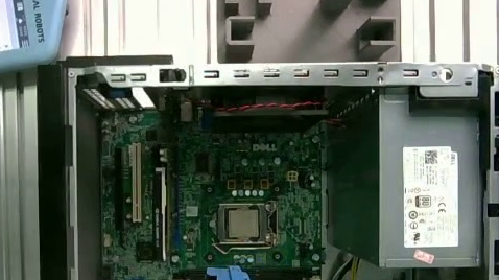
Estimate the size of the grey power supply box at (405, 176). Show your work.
True size ≈ 13.7 cm
Endpoints: (405, 89), (405, 266)
Apparent size = 266 − 89 = 177 px
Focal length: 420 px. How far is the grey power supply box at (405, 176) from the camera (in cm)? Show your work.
Distance from the camera = focal length × true size / apparent size = 420 × 13.7 / 177 = 32.5 cm
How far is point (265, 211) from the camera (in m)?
0.455
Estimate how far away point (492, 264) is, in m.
0.309
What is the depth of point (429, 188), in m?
0.318
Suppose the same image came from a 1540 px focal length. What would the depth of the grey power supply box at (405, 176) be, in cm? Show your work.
Distance from the camera = focal length × true size / apparent size = 1540 × 13.7 / 177 = 119.2 cm
